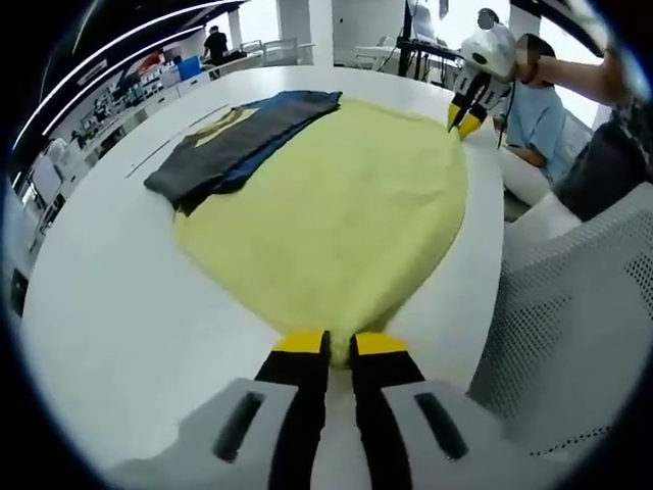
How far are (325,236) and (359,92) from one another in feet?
1.25

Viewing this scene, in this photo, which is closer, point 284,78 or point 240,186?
point 240,186

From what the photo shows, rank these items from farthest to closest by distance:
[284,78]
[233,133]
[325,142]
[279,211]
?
[284,78], [233,133], [325,142], [279,211]

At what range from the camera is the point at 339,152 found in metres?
0.23

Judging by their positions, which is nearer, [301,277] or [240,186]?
[301,277]

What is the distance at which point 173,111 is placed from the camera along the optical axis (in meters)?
0.47

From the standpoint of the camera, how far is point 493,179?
0.22 metres

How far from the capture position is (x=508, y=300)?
0.13 meters

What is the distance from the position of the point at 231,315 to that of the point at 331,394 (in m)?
0.08

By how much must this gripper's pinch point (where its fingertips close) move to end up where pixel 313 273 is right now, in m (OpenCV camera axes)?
(-0.013, -0.028, 0.022)

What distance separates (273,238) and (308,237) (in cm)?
2.7

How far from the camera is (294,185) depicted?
0.648ft

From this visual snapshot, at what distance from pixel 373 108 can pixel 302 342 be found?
355mm

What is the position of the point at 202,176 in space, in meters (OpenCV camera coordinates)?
(-0.153, -0.073, 0.205)

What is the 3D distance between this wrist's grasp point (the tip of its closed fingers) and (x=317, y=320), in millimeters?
10

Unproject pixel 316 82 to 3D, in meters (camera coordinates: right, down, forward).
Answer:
(-0.050, -0.405, 0.445)

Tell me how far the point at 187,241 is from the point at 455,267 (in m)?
0.23

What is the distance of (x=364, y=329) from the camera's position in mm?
121

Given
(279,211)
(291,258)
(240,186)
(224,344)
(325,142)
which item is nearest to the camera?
(224,344)

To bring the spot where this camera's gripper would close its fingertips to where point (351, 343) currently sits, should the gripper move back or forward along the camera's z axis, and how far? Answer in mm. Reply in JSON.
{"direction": "back", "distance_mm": 22}

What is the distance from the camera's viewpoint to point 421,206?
0.18 meters

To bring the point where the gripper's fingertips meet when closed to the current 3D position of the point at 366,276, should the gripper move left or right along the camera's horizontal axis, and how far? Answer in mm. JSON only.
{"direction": "right", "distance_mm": 23}

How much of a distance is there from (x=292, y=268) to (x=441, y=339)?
4.45 inches

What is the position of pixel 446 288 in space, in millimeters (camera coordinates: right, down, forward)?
(80, 35, 139)

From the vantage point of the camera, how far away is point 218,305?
13.1 centimetres

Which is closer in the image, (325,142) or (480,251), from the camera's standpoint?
(480,251)

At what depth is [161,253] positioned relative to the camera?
15.6 centimetres
